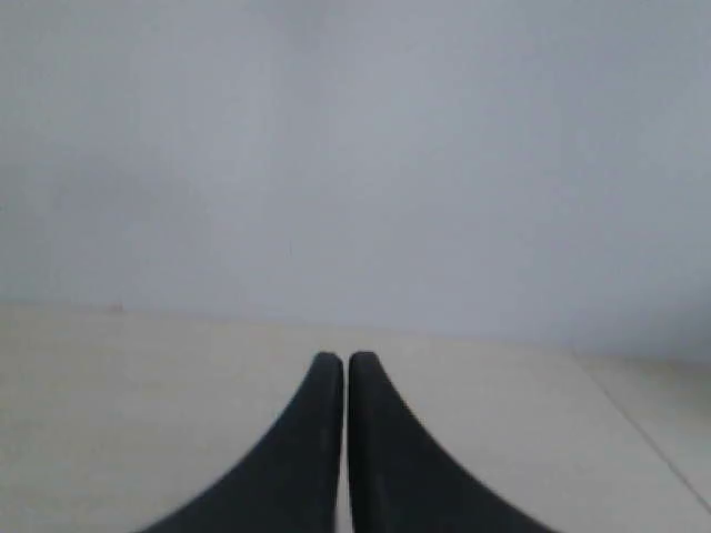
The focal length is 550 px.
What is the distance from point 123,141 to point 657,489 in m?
0.54

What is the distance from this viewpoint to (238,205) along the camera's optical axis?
0.55 meters

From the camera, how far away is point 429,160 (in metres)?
0.54

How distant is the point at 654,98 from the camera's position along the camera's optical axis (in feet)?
1.71

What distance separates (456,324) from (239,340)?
0.23m

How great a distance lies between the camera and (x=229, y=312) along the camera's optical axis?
58.7cm

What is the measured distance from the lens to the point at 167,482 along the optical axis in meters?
0.35

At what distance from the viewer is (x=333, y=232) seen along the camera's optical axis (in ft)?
1.84

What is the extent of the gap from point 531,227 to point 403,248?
13.2 cm

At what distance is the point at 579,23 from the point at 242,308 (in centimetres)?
42.6

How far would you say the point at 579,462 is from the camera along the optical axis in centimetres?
41.8

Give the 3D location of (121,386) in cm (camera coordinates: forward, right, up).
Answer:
(44.3, -18.6, -11.4)

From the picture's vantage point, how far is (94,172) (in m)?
0.55

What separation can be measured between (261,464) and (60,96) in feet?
1.81

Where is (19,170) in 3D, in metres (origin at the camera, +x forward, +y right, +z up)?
(0.547, -0.331, 0.073)

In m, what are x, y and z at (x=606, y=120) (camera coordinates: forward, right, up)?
(0.526, 0.240, 0.118)

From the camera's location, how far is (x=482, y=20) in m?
0.49

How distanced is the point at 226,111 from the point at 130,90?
9.1 centimetres
